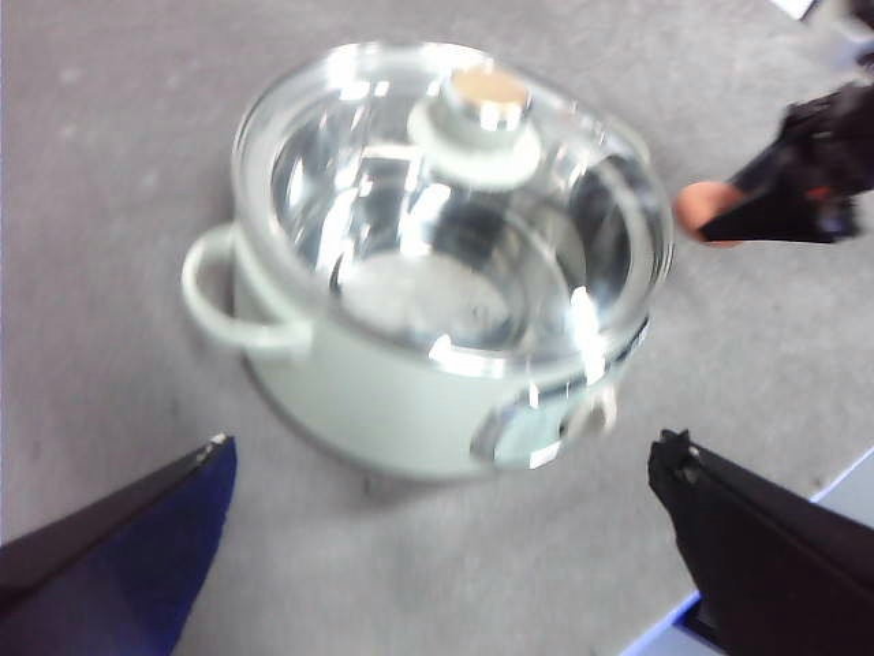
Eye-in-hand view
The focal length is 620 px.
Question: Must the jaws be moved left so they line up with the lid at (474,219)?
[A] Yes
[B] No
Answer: [B] No

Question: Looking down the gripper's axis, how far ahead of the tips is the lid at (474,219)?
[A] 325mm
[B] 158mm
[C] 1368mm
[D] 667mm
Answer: [A] 325mm

